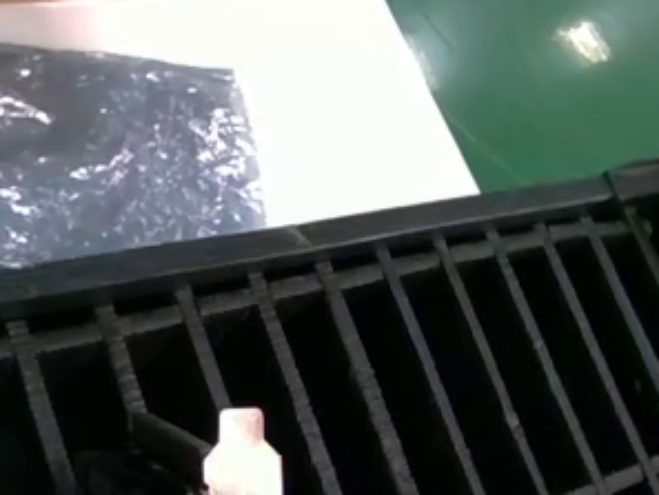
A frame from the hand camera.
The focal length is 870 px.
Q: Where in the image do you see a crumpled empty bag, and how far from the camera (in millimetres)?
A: (69, 140), 519 mm
